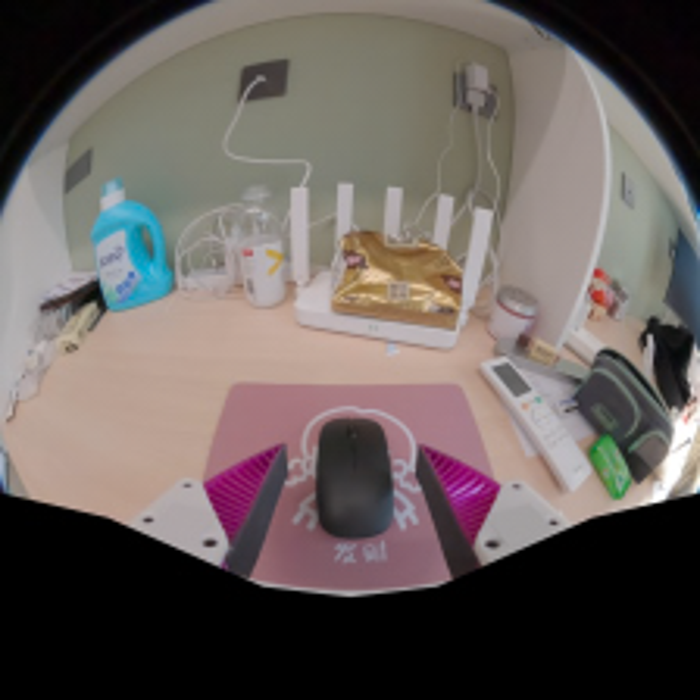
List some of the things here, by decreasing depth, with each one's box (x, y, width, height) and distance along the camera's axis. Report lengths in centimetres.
white wifi router: [291, 184, 203, 166]; 37.9 cm
white can: [241, 241, 43, 65]; 35.6 cm
clear plastic bottle: [231, 184, 57, 122]; 34.4 cm
white can: [488, 288, 50, 53]; 32.9 cm
gold foil package: [331, 231, 131, 100]; 31.4 cm
white remote control: [481, 356, 113, 135]; 20.0 cm
black computer mouse: [316, 419, 78, 119]; 17.9 cm
pink mouse pad: [203, 384, 288, 210]; 15.7 cm

